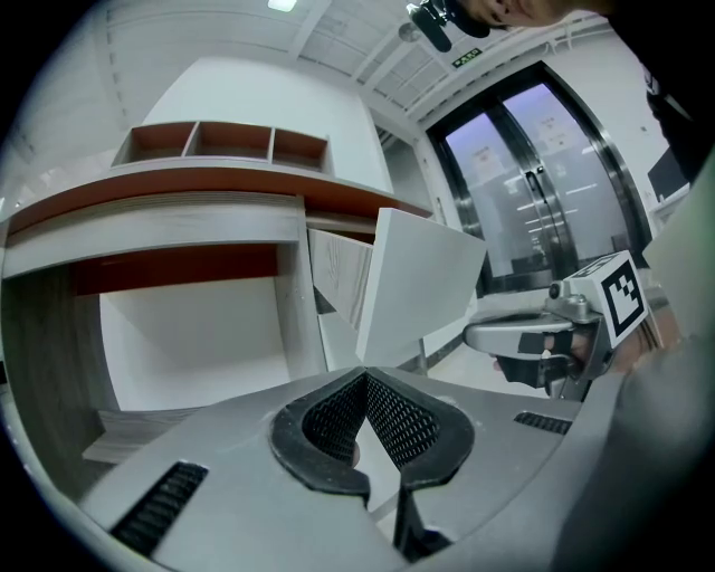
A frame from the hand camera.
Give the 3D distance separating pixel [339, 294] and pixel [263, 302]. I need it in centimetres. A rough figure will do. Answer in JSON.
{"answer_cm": 44}

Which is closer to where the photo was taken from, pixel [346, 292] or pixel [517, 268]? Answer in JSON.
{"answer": "pixel [346, 292]"}

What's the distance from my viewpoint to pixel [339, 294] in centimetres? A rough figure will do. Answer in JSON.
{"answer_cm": 16}

